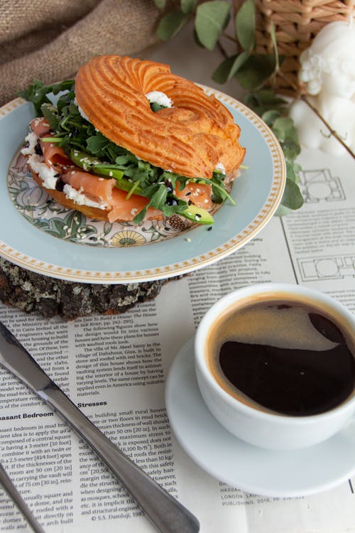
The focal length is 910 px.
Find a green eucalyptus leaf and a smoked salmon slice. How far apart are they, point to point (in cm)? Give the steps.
Green eucalyptus leaf: at (255, 71), depth ≈ 70.3 cm
Smoked salmon slice: at (90, 185), depth ≈ 53.9 cm
Difference across the image ≈ 15.1 cm
Depth difference = 70.3 − 53.9 = 16.4 cm
Straight-line distance = √(difference across the image² + depth difference²) = √(15.1² + 16.4²) = 22.3 cm
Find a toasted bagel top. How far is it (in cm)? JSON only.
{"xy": [160, 129], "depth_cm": 53.5}
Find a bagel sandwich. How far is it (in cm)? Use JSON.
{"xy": [133, 143], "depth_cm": 53.1}
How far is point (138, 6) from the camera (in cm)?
69.8
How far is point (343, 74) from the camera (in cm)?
63.5
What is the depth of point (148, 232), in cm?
55.3
